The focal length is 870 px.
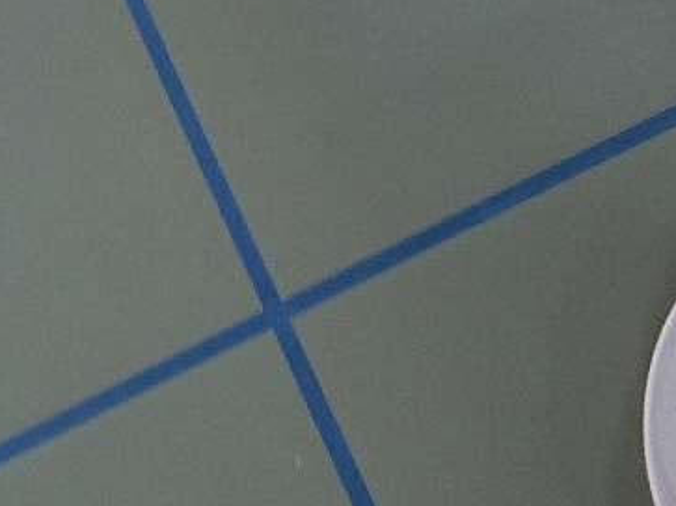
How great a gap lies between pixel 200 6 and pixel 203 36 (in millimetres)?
18

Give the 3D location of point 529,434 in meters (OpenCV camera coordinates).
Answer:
(0.092, 0.087, 0.431)

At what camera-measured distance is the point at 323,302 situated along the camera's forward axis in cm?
44.5

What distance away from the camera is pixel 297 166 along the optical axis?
0.46 m

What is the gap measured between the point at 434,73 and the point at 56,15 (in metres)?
0.22

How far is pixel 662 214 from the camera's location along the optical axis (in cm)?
44.4

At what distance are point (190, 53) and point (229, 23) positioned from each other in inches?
1.08

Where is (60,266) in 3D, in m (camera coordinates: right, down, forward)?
(-0.147, 0.008, 0.454)

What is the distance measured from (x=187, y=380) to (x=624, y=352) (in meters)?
0.22

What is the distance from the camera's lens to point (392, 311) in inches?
17.41

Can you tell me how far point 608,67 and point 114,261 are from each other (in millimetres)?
279

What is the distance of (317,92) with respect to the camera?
1.516 feet

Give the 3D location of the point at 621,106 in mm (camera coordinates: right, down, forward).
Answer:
(146, -76, 452)

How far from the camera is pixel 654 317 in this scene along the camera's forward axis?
1.436ft

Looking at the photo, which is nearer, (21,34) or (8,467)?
(8,467)

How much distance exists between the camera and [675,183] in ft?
1.46

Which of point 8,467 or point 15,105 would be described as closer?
point 8,467

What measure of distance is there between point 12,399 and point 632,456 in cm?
30.8

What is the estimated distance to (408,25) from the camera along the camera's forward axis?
1.527ft

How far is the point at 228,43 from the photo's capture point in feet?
1.54

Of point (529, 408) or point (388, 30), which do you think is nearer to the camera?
point (529, 408)
